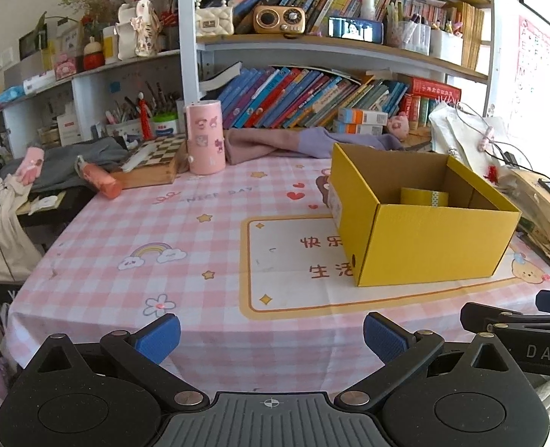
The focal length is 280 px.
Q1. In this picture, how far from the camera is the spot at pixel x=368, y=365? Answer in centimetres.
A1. The depth is 32.0 centimetres.

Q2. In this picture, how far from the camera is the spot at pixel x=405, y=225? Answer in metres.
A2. The spot at pixel x=405, y=225 sits about 0.283 metres away.

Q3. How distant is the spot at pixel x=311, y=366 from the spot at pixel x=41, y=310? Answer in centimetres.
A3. Looks like 37.3 centimetres.

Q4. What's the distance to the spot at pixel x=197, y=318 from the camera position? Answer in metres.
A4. About 0.293 metres.

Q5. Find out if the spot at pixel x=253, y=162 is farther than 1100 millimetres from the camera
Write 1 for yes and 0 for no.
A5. 0

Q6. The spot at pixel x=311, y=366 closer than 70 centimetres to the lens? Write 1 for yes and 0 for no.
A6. 1

